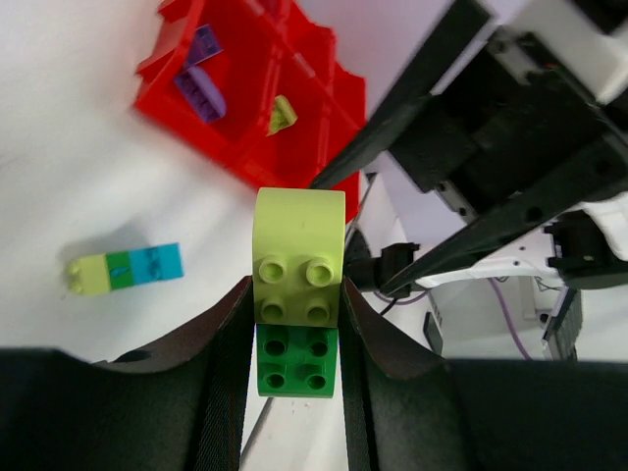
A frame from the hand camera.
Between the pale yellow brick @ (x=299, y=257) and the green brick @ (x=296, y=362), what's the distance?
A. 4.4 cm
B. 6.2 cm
A.
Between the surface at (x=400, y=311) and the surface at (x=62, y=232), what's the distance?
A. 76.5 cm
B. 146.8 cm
A.
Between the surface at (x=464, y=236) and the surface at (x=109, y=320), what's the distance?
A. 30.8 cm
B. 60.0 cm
A.
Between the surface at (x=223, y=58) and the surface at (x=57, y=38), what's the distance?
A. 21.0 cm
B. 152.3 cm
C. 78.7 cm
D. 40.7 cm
A.
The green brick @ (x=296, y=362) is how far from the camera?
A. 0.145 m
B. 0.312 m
A.
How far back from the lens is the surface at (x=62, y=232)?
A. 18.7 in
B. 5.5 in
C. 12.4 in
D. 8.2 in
C.
